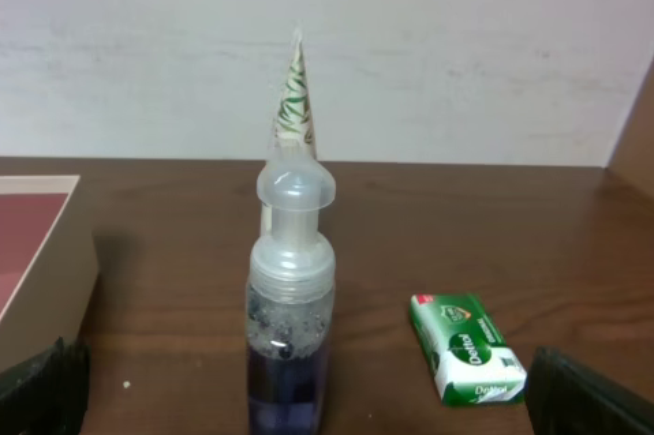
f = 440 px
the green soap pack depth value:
28.1 centimetres
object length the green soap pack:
8.4 centimetres
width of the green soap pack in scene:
5.5 centimetres
